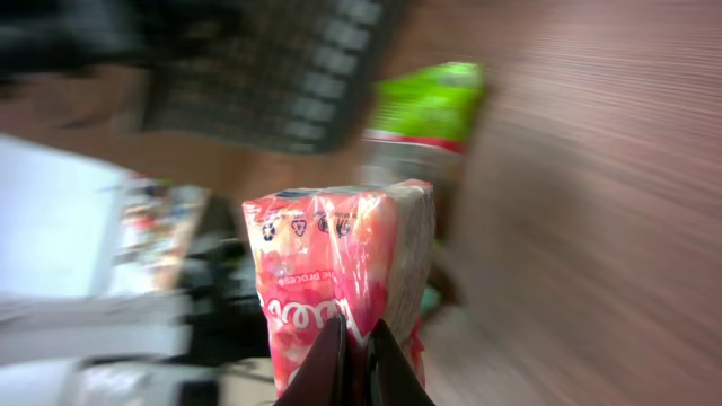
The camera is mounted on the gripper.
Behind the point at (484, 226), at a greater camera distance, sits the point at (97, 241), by 248.0 centimetres.
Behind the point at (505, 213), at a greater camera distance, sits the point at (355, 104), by 24.2 centimetres.
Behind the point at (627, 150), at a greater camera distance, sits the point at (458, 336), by 7.4 centimetres.
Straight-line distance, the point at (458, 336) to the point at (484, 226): 9.7 centimetres.
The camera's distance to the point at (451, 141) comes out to 35.4 centimetres.
